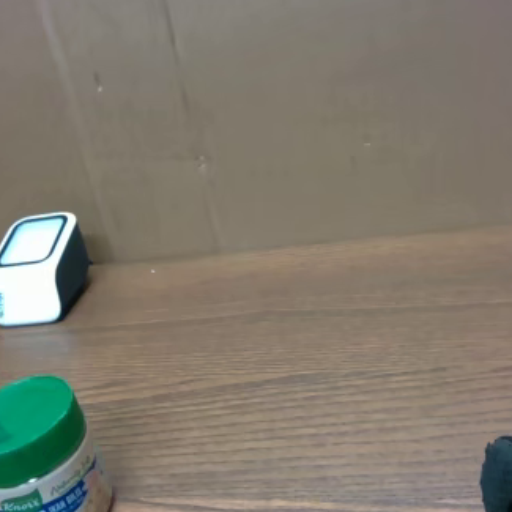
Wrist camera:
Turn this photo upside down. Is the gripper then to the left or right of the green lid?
Left
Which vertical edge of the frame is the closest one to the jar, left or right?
Left
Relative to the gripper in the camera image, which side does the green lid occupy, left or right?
Left
